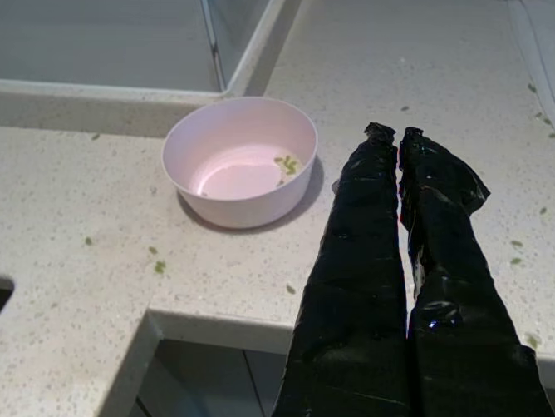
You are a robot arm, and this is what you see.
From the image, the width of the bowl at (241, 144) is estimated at 11.6 cm.
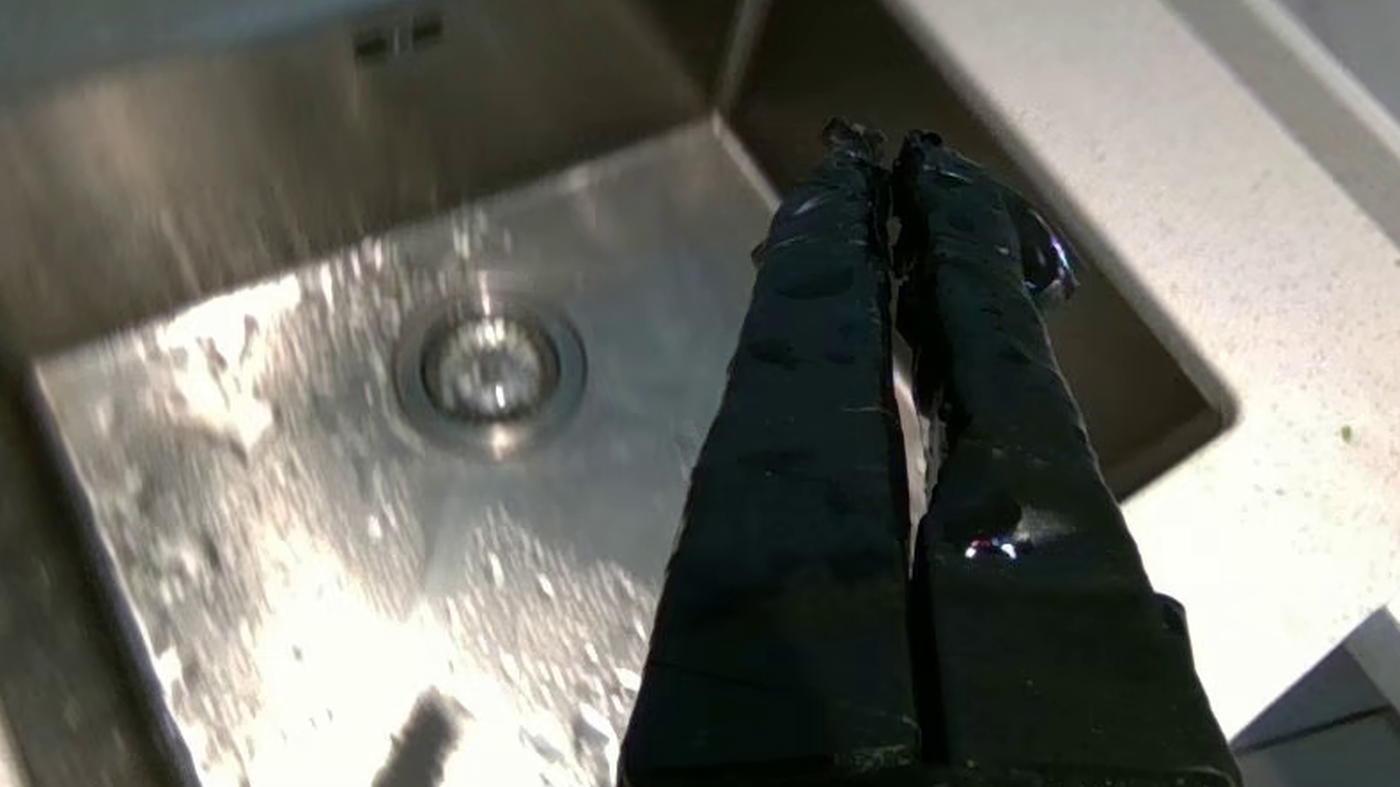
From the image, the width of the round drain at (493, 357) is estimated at 10.8 cm.
